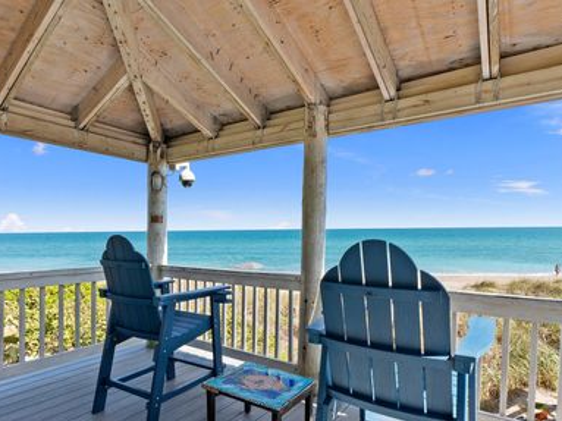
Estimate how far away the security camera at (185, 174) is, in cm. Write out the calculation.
Edge pixels: (183, 163), (189, 188)
Real size ≈ 28.8 cm
Size in the image = √((189 - 183)² + (188 - 163)²) = 26 px
Focal length ≈ 340 px
Depth = focal length · real size / size in the image = 340 · 28.8 / 26 = 376.6 cm
